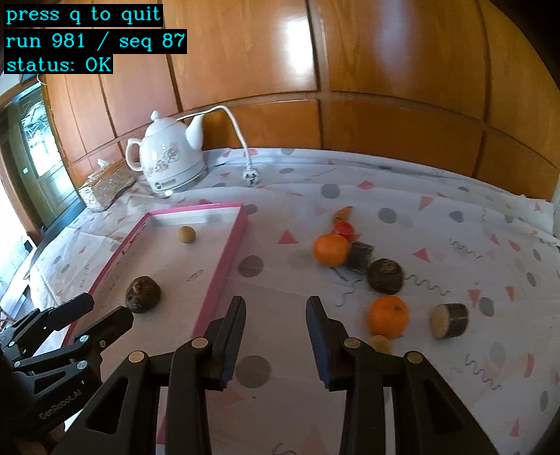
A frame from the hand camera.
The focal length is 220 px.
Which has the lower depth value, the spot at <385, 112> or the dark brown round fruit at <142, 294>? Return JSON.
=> {"answer": "dark brown round fruit at <142, 294>"}
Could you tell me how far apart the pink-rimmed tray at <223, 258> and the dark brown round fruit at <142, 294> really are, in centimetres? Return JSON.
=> {"answer_cm": 10.3}
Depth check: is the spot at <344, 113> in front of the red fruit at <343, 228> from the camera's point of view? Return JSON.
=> {"answer": false}
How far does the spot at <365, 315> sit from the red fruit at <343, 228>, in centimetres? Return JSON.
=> {"answer_cm": 11.3}
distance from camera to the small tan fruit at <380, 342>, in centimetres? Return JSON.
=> {"answer_cm": 14.6}
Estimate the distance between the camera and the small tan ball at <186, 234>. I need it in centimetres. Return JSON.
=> {"answer_cm": 28.5}
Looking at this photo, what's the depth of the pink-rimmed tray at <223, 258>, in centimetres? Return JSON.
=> {"answer_cm": 22.8}
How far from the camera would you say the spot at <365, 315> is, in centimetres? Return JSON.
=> {"answer_cm": 18.9}
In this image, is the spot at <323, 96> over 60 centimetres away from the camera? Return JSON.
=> {"answer": false}
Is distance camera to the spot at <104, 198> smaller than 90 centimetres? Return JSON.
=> {"answer": true}
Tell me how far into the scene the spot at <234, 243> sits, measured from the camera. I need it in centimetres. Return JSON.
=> {"answer_cm": 26.0}
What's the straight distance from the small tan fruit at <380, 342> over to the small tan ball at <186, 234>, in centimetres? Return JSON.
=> {"answer_cm": 26.8}
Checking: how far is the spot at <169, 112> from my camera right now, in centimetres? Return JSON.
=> {"answer_cm": 48.3}
